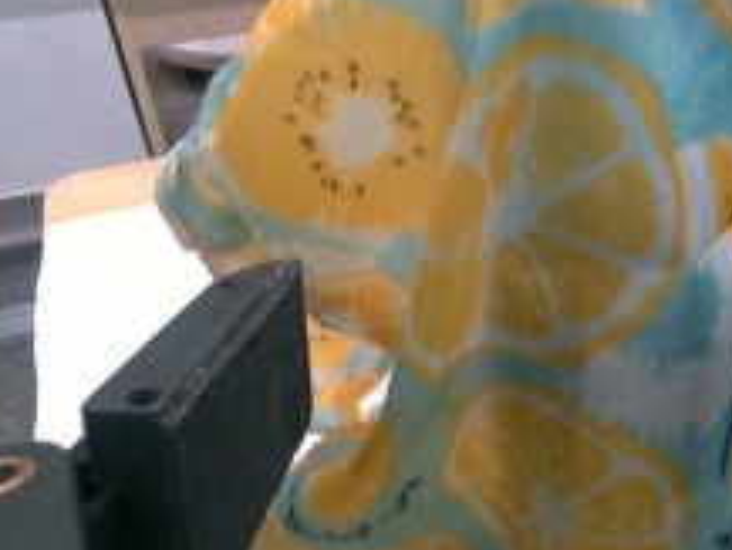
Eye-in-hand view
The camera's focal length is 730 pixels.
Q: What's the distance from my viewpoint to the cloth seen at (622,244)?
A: Around 11.2 cm.
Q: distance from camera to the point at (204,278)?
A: Around 43.8 cm.
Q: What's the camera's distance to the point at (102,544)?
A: Around 7.5 cm.
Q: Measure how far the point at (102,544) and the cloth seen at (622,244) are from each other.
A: Around 8.1 cm.
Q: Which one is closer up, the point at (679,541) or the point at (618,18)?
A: The point at (618,18).
